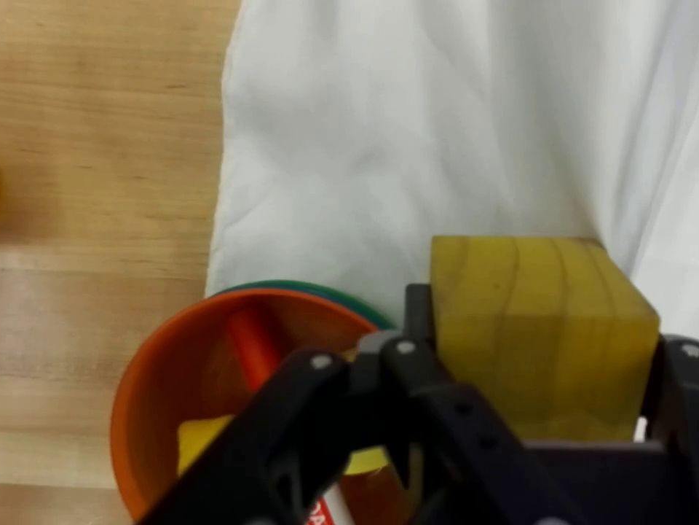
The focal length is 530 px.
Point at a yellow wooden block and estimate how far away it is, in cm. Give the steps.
Position in the image: (547, 323)
Opposite edges: (437, 337), (657, 340)
Size in the image = √((657 - 437)² + (340 - 337)²) = 220 px
Real size ≈ 5.4 cm
Distance from the camera = focal length · real size / size in the image = 530 · 5.4 / 220 = 13.0 cm
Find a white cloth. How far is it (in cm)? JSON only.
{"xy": [421, 75], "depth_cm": 23.3}
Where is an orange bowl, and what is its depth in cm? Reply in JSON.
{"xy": [182, 383], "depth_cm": 21.3}
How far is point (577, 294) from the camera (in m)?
0.139
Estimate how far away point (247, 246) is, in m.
0.240
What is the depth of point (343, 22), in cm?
22.8
